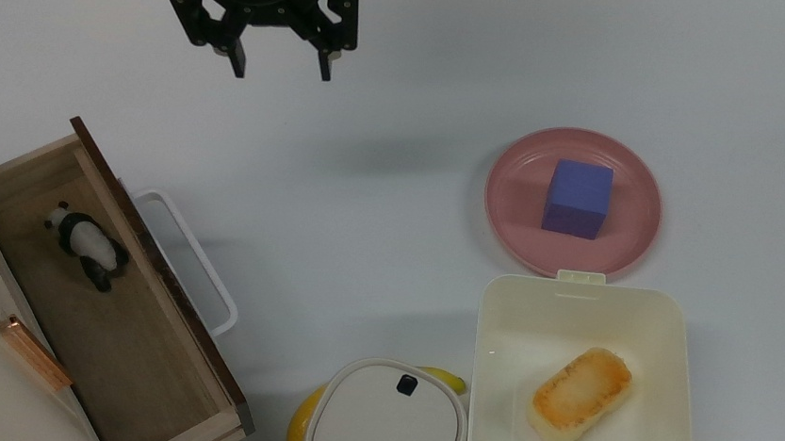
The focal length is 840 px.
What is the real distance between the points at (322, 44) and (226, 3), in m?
0.081
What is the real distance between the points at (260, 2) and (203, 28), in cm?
9.3
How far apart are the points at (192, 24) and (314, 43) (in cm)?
9.4
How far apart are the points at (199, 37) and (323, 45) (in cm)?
9.9
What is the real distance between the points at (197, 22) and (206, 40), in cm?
2.8
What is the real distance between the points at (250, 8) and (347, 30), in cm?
7.6
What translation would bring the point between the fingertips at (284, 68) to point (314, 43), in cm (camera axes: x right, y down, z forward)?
3.2, -0.5, -5.2
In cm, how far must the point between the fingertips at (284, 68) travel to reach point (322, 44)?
6.5
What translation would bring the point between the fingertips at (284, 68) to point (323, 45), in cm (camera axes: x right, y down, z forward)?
3.9, -0.4, -5.2
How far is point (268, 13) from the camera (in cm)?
63.7
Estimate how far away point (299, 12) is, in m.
0.634
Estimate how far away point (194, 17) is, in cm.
64.4
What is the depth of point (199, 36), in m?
0.665
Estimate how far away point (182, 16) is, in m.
0.644
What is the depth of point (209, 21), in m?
0.672
